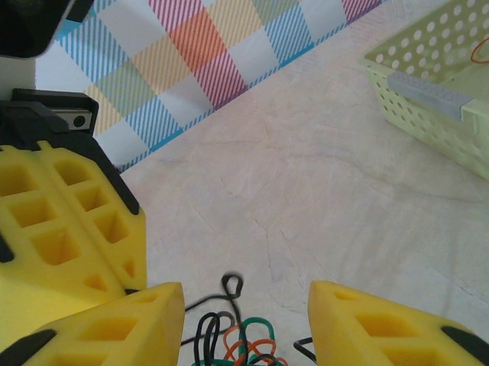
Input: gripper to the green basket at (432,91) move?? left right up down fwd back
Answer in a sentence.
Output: Getting the fingertips onto the green basket requires moving 13.8cm right, 3.7cm up and 15.9cm forward.
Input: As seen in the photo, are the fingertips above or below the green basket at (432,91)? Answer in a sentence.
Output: The fingertips appear below the green basket at (432,91) in the photo.
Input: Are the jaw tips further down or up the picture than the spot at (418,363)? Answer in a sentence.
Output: The jaw tips are further up in the picture.
